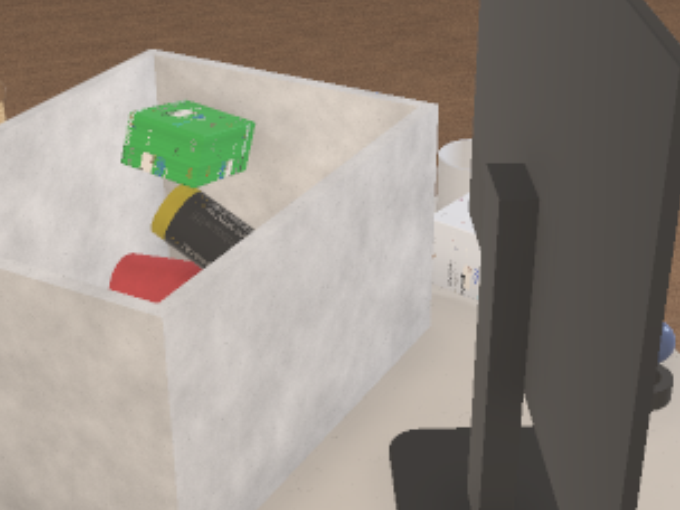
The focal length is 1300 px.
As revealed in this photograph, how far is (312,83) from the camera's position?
1152 millimetres

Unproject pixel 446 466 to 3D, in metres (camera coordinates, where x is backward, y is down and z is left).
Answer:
(-1.008, 0.164, -0.083)

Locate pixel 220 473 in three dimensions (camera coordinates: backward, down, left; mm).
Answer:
(-912, 154, 84)

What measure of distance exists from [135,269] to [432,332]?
0.913 feet

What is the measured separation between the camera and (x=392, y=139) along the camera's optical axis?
1.042 meters

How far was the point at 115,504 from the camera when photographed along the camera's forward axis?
902 millimetres

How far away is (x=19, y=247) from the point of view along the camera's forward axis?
1110 millimetres

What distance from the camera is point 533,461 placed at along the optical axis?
1013 mm

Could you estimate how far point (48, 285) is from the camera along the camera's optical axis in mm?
839

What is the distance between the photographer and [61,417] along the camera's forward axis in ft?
2.921

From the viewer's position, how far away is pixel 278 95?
1.170m

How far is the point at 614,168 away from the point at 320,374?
441 millimetres

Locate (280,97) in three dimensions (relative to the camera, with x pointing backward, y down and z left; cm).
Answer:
(-117.0, -14.1, 5.3)

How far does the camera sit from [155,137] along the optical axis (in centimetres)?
111.4
